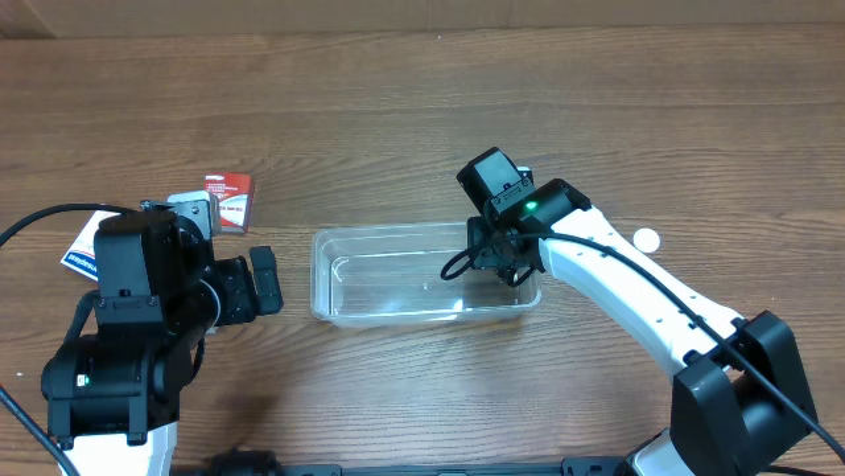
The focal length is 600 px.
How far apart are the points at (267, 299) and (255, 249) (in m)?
0.051
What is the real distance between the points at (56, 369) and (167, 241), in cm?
11.6
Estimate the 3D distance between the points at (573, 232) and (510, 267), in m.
0.220
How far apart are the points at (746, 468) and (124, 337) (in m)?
0.460
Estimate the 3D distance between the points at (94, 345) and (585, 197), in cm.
42.9
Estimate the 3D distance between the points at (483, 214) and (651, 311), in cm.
24.5
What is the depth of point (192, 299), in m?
0.515
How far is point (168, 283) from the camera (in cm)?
46.8
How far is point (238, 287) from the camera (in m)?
0.572
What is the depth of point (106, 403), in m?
0.396
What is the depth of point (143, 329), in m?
0.452
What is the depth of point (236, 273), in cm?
56.9
